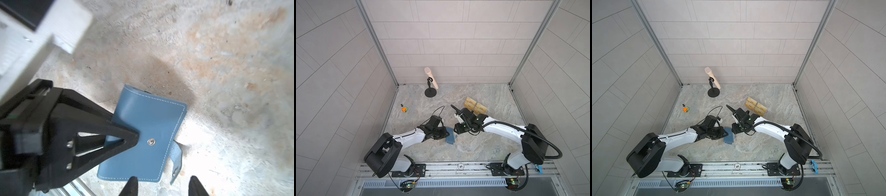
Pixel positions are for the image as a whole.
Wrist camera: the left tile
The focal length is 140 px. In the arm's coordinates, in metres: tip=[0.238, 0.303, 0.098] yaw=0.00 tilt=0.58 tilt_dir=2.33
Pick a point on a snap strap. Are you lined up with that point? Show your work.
Snap strap: at (176, 160)
Spot straight below the gripper: (188, 144)
Offset right in the picture: about -0.012 m
Offset up in the picture: about -0.018 m
Picture right, in the arm's axes = (cos(yaw), sin(yaw)) = (cos(0.00), sin(0.00)) = (1.000, 0.000)
Picture up, in the arm's axes = (-sin(yaw), cos(yaw)) = (0.000, 1.000)
Move = offset right * picture right + offset up * picture up = -0.012 * (1.000, 0.000) + (-0.018) * (0.000, 1.000) = (-0.012, -0.018) m
Target = tip + move = (0.238, 0.303) + (-0.012, -0.018) = (0.226, 0.285) m
Length of the move = sqrt((-0.012)^2 + (-0.018)^2) = 0.022 m
Lined up (within 0.02 m)? 0.022 >= 0.02, so no
